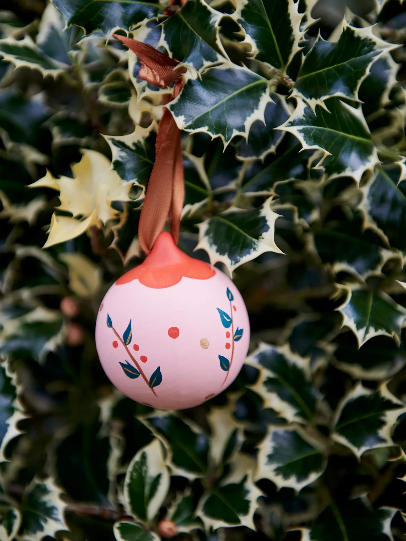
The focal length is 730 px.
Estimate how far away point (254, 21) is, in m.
0.360
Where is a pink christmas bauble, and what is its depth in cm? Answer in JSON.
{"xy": [172, 330], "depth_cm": 32.0}
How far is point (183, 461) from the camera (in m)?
0.428
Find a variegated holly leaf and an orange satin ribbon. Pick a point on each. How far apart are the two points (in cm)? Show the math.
Variegated holly leaf: pixel (221, 102), depth ≈ 34.2 cm
Orange satin ribbon: pixel (165, 149), depth ≈ 34.1 cm
Difference across the image ≈ 3.5 cm
Depth difference = 34.2 - 34.1 = 0.1 cm
Straight-line distance = sqrt(difference across the image^2 + depth difference^2) = sqrt(3.5^2 + 0.1^2) = 3.5 cm
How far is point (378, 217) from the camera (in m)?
0.387
